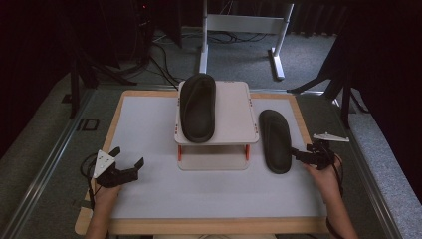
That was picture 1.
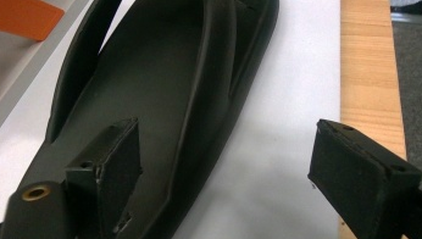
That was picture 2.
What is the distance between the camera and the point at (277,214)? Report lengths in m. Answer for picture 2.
0.144
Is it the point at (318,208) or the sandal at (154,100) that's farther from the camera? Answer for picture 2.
sandal at (154,100)
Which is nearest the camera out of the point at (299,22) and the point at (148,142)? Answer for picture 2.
point at (148,142)
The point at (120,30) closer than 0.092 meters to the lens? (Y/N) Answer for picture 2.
N
